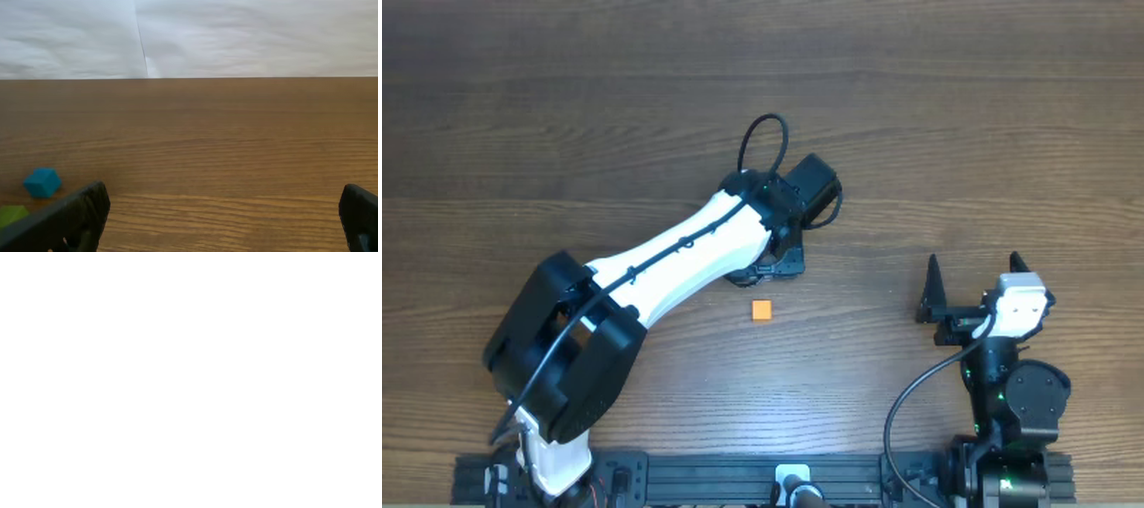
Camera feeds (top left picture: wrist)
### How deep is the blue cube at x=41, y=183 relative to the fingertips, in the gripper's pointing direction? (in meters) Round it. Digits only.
0.16

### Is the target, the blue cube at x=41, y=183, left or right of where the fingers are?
left

